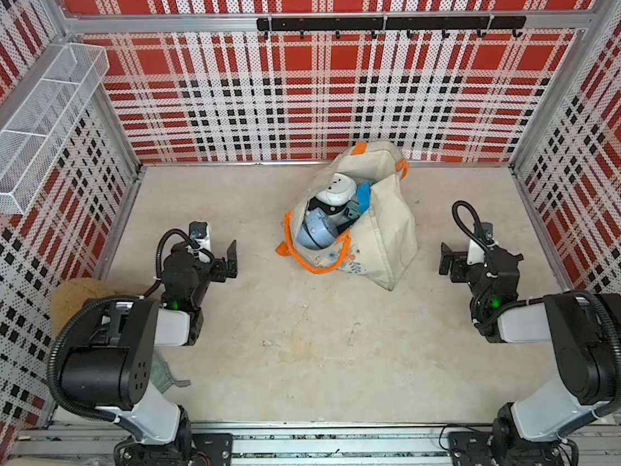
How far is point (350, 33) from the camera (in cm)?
96.0
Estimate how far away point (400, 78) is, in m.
1.062
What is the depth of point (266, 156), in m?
1.271
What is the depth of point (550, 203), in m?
1.115
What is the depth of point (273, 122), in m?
1.178
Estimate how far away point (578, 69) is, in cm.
97.7
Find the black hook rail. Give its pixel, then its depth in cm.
(405, 21), 88.5 cm
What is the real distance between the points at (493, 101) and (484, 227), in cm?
47.5
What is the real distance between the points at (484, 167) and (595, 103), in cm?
37.7
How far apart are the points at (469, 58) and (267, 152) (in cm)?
62.4
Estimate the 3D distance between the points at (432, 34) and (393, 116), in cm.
26.0
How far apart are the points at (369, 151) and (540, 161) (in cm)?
54.7
